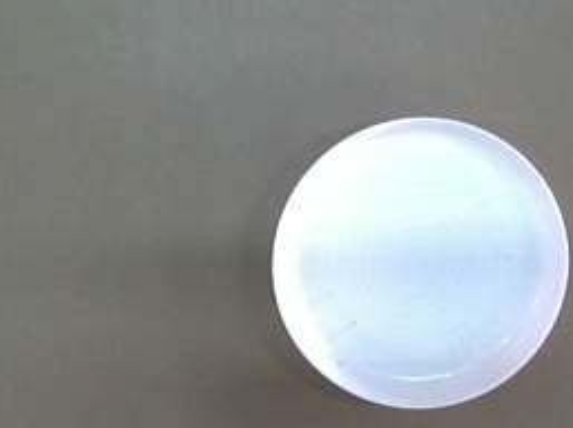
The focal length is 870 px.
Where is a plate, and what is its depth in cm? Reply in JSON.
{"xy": [420, 235], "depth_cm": 55.1}
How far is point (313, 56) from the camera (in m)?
0.53
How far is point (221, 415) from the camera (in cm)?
57.3
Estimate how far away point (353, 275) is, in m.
0.55
